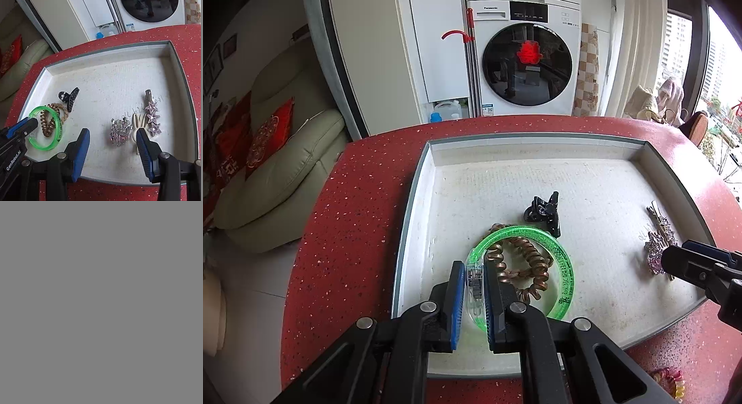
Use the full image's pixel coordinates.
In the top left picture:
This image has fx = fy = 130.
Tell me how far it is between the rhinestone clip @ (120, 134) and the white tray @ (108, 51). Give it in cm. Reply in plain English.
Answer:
Straight line: 15.3 centimeters.
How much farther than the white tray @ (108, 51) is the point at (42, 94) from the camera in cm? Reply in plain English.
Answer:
The point at (42, 94) sits 5.6 centimeters further back.
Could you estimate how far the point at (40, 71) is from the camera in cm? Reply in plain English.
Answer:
Approximately 37.6 centimeters.
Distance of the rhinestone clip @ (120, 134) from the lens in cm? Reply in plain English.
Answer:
The depth is 14.7 centimeters.
